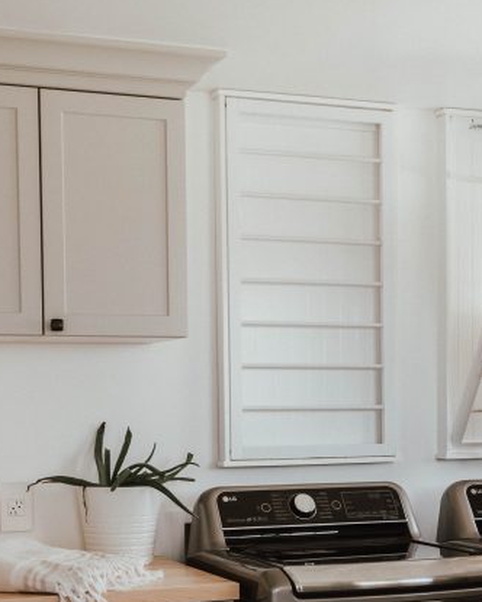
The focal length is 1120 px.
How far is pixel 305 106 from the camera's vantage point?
3.57 meters

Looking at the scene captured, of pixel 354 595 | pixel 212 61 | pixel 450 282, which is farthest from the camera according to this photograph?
pixel 450 282

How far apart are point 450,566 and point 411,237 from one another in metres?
1.29

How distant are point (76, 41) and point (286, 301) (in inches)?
40.9

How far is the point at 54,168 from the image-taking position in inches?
118

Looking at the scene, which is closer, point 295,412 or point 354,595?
point 354,595

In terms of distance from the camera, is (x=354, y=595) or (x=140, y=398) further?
(x=140, y=398)

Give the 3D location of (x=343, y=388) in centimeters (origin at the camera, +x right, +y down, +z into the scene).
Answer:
(33, 28, 356)

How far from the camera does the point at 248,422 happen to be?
3.43 m

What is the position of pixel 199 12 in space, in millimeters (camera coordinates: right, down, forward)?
(-100, -698, 2808)

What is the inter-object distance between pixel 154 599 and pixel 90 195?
109 cm

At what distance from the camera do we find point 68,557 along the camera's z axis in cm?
279

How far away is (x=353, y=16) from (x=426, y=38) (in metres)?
0.28

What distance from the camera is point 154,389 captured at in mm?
3347

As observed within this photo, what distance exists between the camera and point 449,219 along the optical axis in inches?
146

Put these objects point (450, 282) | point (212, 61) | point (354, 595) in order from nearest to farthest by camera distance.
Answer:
point (354, 595) < point (212, 61) < point (450, 282)

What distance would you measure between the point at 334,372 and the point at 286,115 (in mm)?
816

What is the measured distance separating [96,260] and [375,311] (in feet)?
3.40

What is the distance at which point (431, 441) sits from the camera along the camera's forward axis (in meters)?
3.68

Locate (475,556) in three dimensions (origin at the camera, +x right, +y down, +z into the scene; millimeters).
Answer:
(611, 665, 2861)

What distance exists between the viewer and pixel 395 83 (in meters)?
3.46

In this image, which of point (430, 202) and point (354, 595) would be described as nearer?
point (354, 595)

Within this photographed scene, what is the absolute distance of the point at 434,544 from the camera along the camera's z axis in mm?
3306
